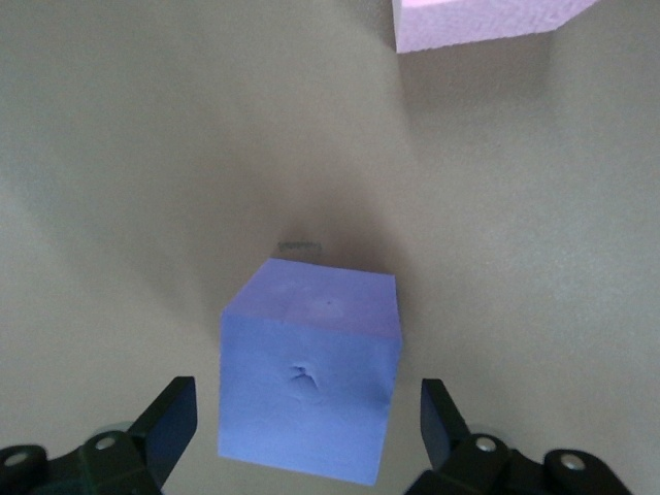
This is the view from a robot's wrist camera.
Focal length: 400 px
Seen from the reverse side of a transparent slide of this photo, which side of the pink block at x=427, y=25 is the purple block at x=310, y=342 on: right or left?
Right.
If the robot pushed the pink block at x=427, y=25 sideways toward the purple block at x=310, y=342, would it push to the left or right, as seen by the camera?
Left.
